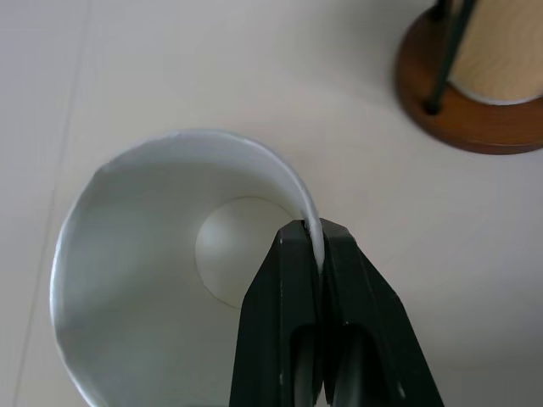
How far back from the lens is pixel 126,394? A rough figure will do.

9 cm

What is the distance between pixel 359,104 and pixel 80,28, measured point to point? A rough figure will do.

24 cm

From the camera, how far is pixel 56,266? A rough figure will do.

9 cm

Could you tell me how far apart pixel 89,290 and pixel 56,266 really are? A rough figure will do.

1 cm

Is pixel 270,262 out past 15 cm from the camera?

Nope

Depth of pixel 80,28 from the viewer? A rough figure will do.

28 cm

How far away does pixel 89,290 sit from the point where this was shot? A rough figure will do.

10 cm

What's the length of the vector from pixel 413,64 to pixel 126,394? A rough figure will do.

20 cm

